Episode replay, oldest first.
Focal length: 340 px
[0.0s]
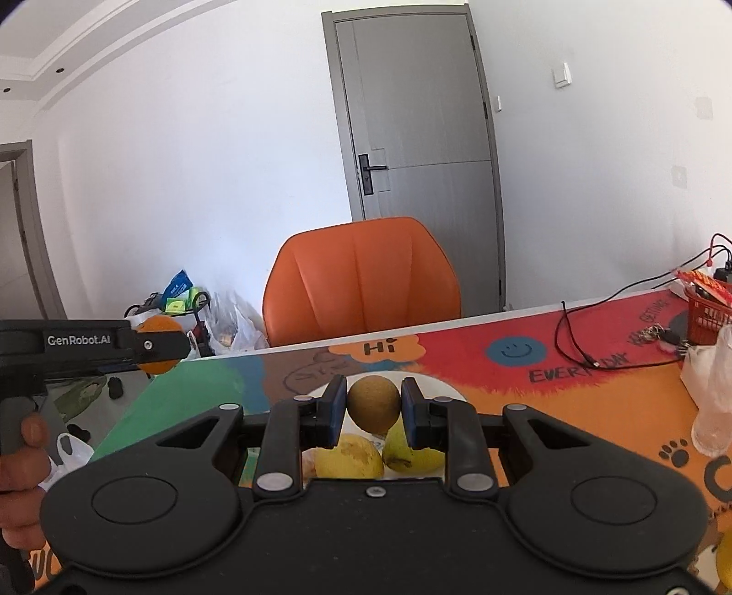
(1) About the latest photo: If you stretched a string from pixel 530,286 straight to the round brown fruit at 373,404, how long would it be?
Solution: Around 1.74 metres
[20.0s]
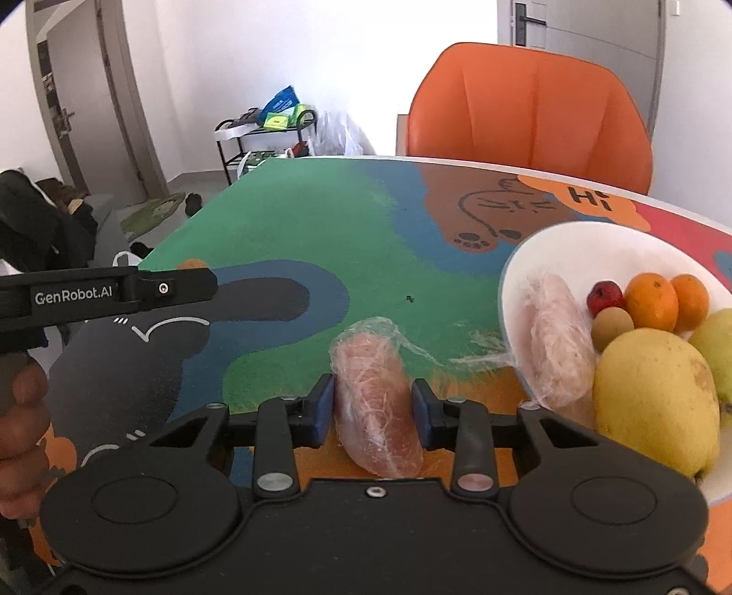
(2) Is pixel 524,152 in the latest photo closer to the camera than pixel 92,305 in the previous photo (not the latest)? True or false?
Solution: True
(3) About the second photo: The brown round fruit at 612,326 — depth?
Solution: Around 0.17 metres
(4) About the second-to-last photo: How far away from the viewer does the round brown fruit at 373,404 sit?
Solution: Around 0.12 metres
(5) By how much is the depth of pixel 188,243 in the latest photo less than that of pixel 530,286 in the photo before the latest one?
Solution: 1.34 metres
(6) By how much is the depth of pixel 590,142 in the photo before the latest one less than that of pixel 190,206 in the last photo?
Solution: 1.06 metres
